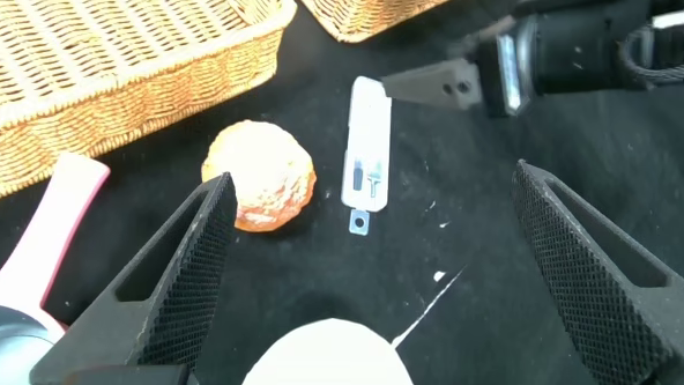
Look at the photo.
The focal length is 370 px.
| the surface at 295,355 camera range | 20.7 centimeters |
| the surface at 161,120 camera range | 26.6 centimeters |
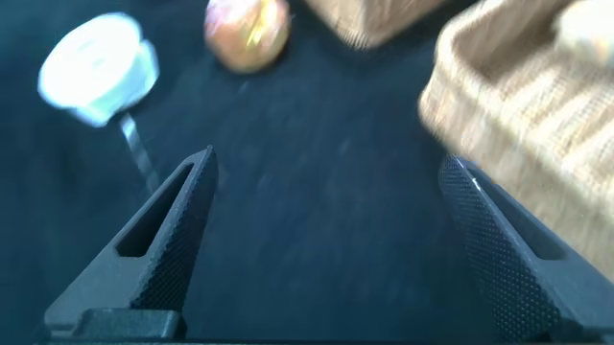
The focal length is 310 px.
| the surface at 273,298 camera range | 23.0 centimeters |
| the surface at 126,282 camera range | 7.0 centimeters |
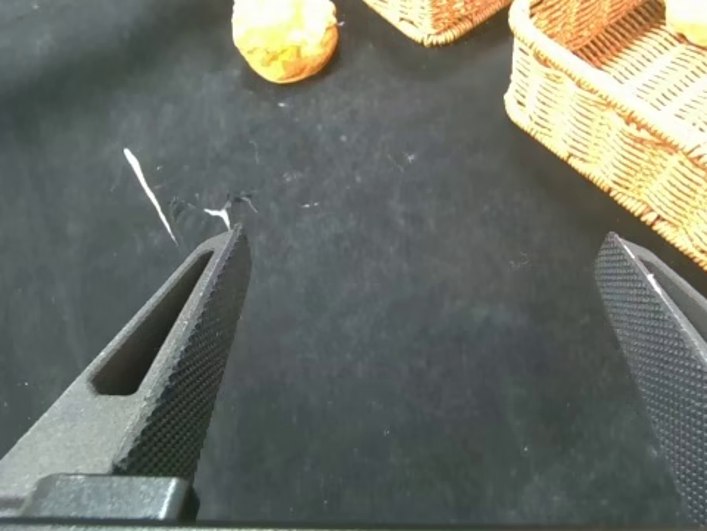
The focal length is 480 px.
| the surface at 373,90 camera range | 35.1 centimeters |
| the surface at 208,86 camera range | 39.6 centimeters |
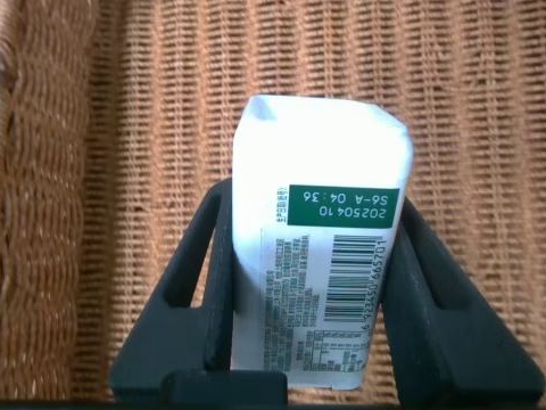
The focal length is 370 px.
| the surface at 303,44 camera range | 21.9 centimeters |
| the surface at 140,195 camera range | 22.1 centimeters |
